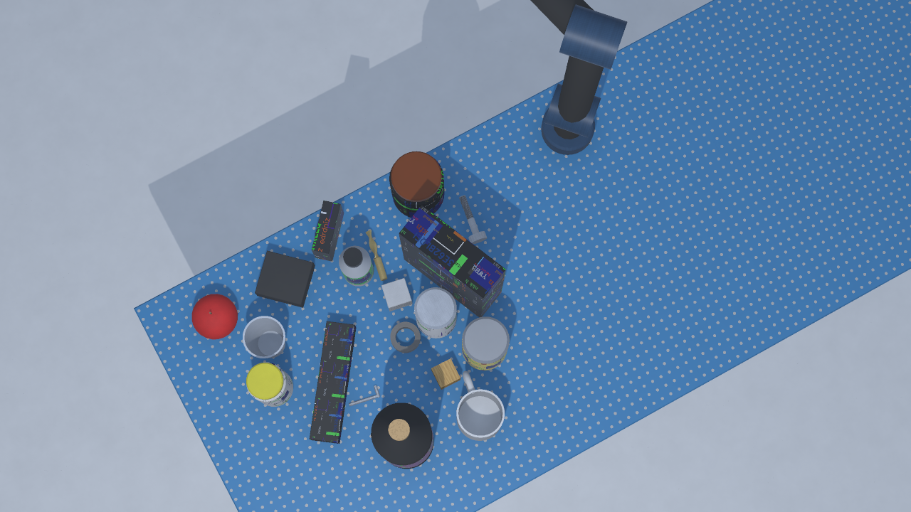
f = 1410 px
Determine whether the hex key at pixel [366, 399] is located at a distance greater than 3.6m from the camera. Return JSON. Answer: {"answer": false}
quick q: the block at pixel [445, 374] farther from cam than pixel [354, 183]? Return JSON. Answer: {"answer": false}
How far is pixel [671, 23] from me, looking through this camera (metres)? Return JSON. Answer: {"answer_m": 2.4}
